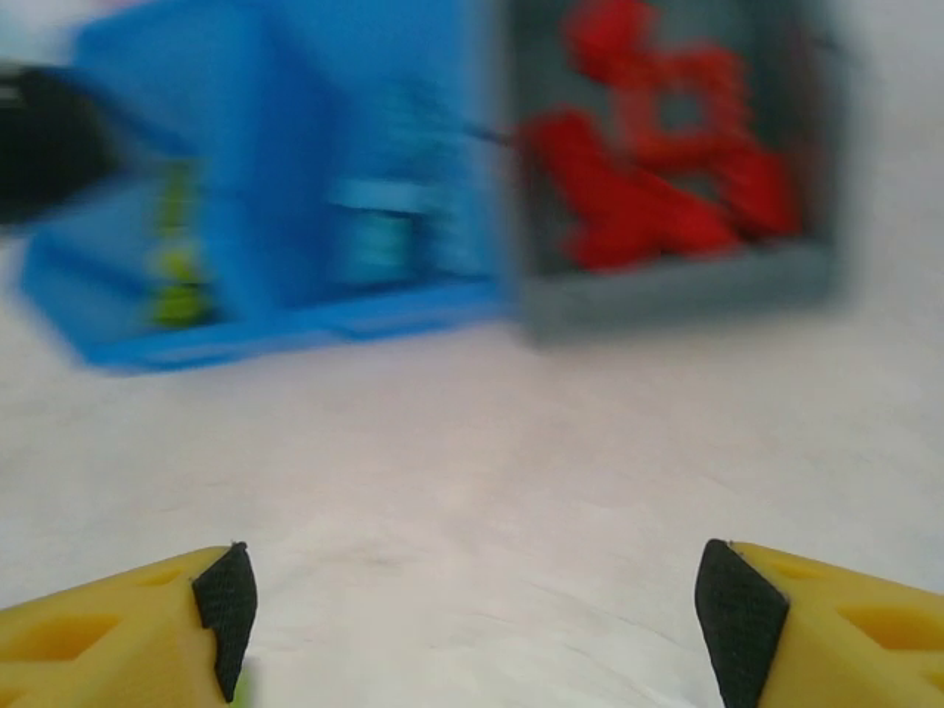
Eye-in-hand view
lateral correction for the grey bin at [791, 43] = right
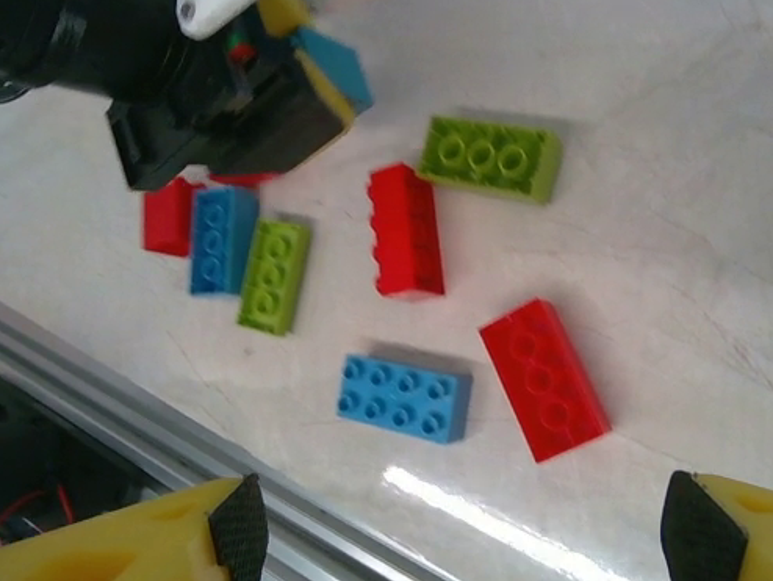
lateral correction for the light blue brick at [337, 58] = left
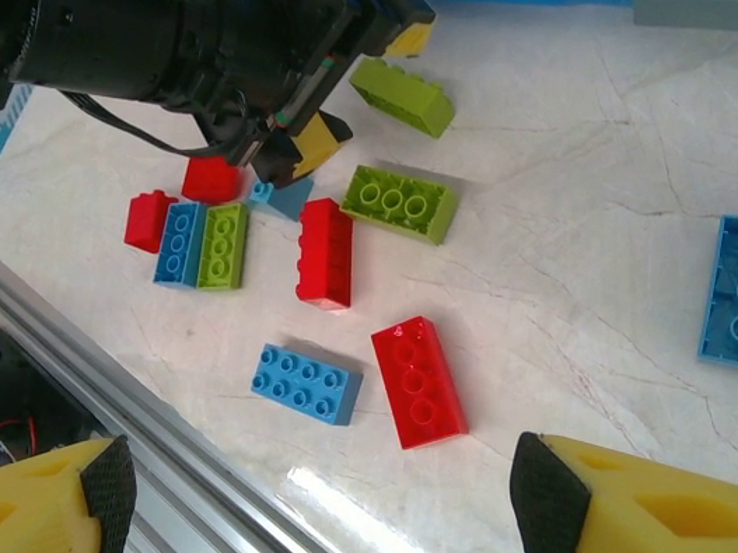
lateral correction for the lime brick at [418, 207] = right
